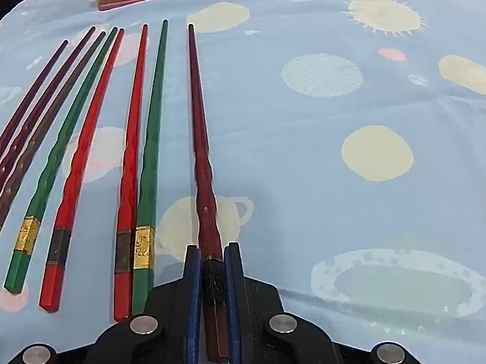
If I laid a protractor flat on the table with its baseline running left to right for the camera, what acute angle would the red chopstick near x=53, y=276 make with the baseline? 84°
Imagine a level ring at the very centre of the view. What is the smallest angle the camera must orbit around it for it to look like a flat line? 52°
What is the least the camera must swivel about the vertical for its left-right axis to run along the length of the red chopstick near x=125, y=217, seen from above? 87°
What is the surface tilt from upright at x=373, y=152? 90°
